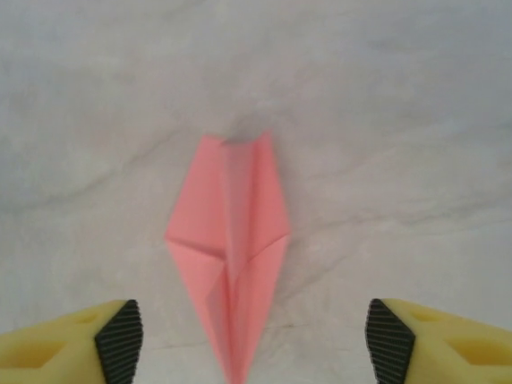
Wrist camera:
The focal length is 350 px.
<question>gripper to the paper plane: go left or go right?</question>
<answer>left</answer>
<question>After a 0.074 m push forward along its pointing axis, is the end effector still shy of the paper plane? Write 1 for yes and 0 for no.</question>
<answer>1</answer>
